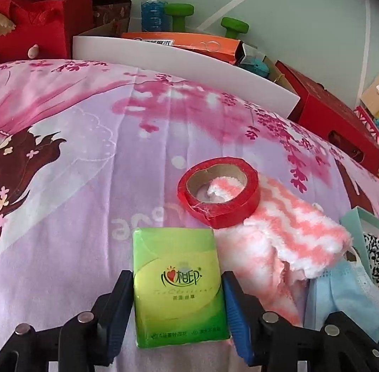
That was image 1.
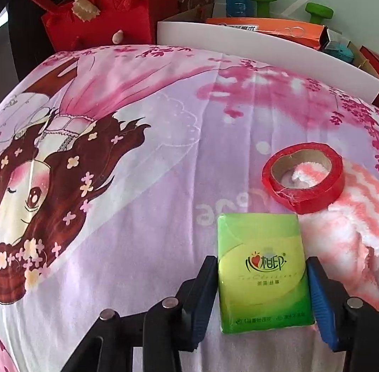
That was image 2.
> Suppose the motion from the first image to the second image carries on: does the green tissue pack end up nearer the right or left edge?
right
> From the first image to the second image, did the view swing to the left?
yes
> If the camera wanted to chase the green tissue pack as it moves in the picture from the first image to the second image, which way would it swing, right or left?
right
